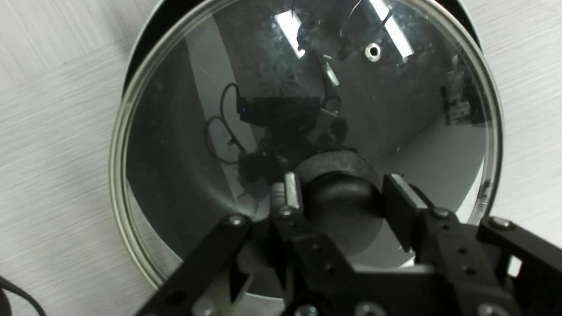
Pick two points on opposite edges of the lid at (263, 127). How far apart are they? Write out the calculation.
Physical size ≈ 24.5 cm
Opposite edges: (111, 157), (493, 82)
Apparent size = √((493 - 111)² + (157 - 82)²) = 389 px
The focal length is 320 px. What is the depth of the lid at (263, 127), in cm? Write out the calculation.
Depth = focal length × physical size / apparent size = 320 × 24.5 / 389 = 20.2 cm
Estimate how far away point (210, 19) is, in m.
0.190
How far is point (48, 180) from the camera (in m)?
0.295
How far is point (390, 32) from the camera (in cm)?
20.1
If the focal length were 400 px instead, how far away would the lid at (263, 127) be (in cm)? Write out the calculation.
Depth = focal length × physical size / apparent size = 400 × 24.5 / 389 = 25.2 cm
